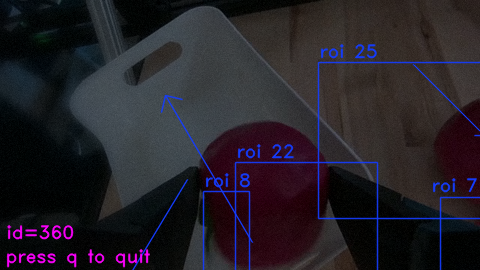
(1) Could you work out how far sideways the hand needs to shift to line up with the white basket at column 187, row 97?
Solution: Left: 7 cm.
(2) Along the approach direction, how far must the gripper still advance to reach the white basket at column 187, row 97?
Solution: 14 cm.
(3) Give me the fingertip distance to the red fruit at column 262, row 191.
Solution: 2 cm.
